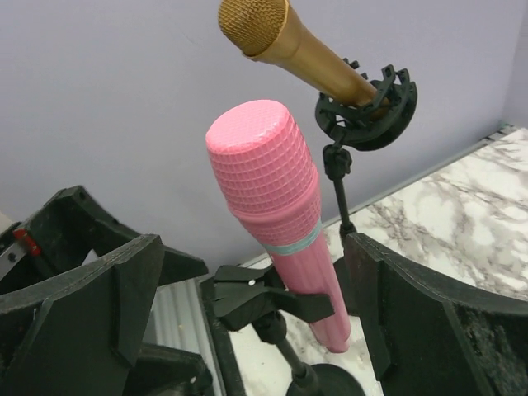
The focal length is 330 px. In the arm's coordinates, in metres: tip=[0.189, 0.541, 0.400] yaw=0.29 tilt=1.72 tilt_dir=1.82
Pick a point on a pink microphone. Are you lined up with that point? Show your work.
Pink microphone: pixel (266, 173)
Going straight down, the gripper lands at: (252, 242)
Gap right in the image ≈ 0.016 m
Gap up in the image ≈ 0.002 m
Image right, in the arm's axes = (cos(yaw), sin(yaw)) = (cos(0.29), sin(0.29)) = (0.958, 0.286)
Image up, in the arm's axes = (-sin(yaw), cos(yaw)) = (-0.286, 0.958)
Move = gap right × image right + gap up × image up = 0.016 × (0.958, 0.286) + 0.002 × (-0.286, 0.958) = (0.015, 0.006) m
Target = tip + move = (0.189, 0.541) + (0.015, 0.006) = (0.204, 0.547) m
Distance to move = √(0.015² + 0.006²) = 0.016 m
Lined up (within 0.02 m)? 0.016 < 0.02, so yes
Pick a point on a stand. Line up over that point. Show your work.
Stand: pixel (252, 296)
Going straight down, the gripper lands at: (252, 242)
Gap right in the image ≈ -0.023 m
Gap up in the image ≈ 0.015 m, after correcting for the viewing angle (in raw pixels, the point is below the landing spot)
Image right, in the arm's axes = (cos(yaw), sin(yaw)) = (cos(0.29), sin(0.29)) = (0.958, 0.286)
Image up, in the arm's axes = (-sin(yaw), cos(yaw)) = (-0.286, 0.958)
Move = gap right × image right + gap up × image up = -0.023 × (0.958, 0.286) + 0.015 × (-0.286, 0.958) = (-0.026, 0.008) m
Target = tip + move = (0.189, 0.541) + (-0.026, 0.008) = (0.163, 0.549) m
Distance to move = √((-0.026)² + 0.008²) = 0.027 m
Already lined up (within 0.02 m)? 0.027 ≥ 0.02, so no
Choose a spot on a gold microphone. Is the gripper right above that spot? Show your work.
Gold microphone: pixel (266, 29)
Going straight down, the gripper lands at: (252, 242)
Gap right in the image ≈ 0.022 m
Gap up in the image ≈ 0.140 m
Image right, in the arm's axes = (cos(yaw), sin(yaw)) = (cos(0.29), sin(0.29)) = (0.958, 0.286)
Image up, in the arm's axes = (-sin(yaw), cos(yaw)) = (-0.286, 0.958)
Move = gap right × image right + gap up × image up = 0.022 × (0.958, 0.286) + 0.140 × (-0.286, 0.958) = (-0.019, 0.140) m
Target = tip + move = (0.189, 0.541) + (-0.019, 0.140) = (0.170, 0.681) m
Distance to move = √((-0.019)² + 0.140²) = 0.141 m
Lined up (within 0.02 m)? 0.141 ≥ 0.02, so no
